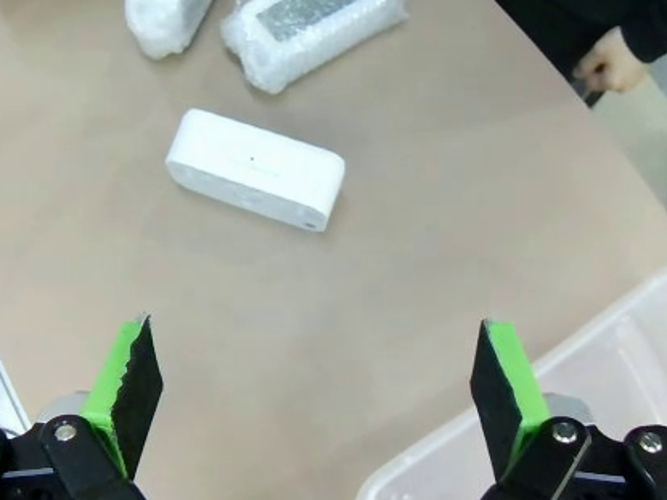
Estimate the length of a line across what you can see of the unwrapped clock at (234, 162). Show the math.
Real span ≈ 13.2 cm
Opposite edges: (173, 142), (338, 197)
Span in pixels = √((338 − 173)² + (197 − 142)²) = 174 px
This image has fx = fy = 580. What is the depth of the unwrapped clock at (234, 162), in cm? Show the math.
Distance = focal length × real span ÷ span in pixels = 580 × 13.2 ÷ 174 = 44.0 cm
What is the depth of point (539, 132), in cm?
52.9
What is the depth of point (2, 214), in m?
0.490
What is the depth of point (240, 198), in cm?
47.0
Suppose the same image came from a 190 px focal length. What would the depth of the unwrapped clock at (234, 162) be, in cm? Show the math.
Distance = focal length × real span ÷ span in pixels = 190 × 13.2 ÷ 174 = 14.4 cm
